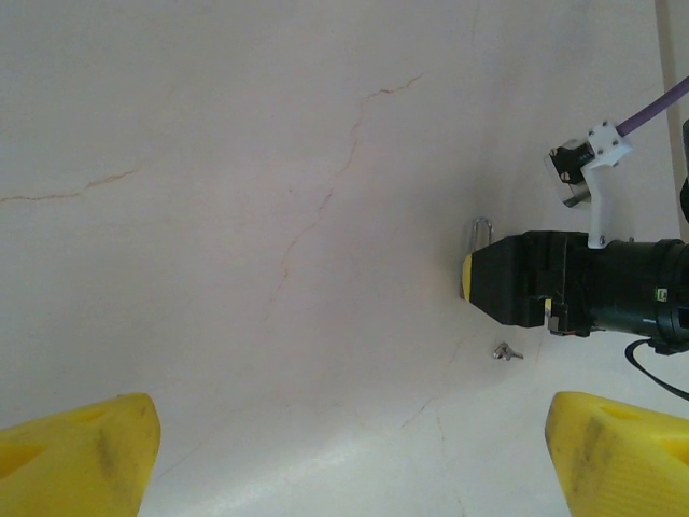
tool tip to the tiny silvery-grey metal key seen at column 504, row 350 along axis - 9 inches
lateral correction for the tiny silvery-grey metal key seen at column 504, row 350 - right
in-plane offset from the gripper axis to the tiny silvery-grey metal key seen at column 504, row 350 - right: 5 inches; down: 7 inches
